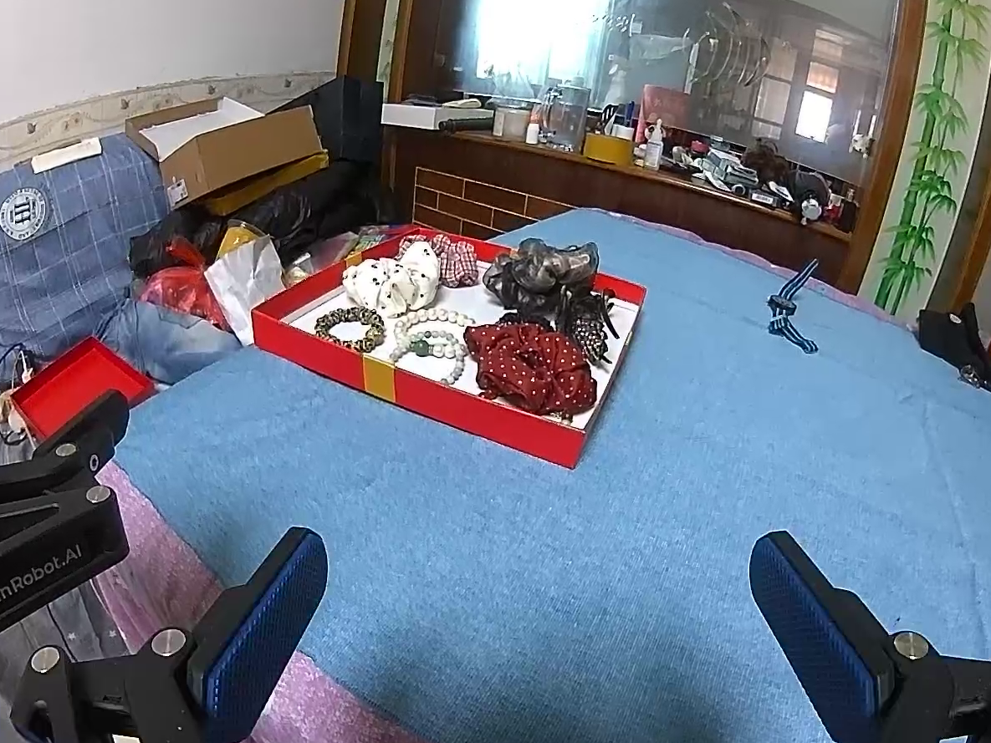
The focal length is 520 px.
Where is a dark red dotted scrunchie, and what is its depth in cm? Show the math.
Position in the image: (532, 367)
Edge pixels: (474, 360), (593, 377)
Apparent size = sqrt((593 - 474)**2 + (377 - 360)**2) = 120 px
Real size ~ 8.2 cm
Depth = focal length * real size / apparent size = 520 * 8.2 / 120 = 35.5 cm
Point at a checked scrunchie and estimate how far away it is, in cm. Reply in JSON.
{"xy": [457, 254], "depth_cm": 49.3}
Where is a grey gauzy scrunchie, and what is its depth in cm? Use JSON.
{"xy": [540, 271], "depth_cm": 42.7}
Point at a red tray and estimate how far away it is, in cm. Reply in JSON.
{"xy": [415, 384], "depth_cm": 31.8}
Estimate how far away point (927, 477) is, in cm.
35.7
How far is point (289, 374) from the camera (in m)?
0.343
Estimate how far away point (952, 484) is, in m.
0.354
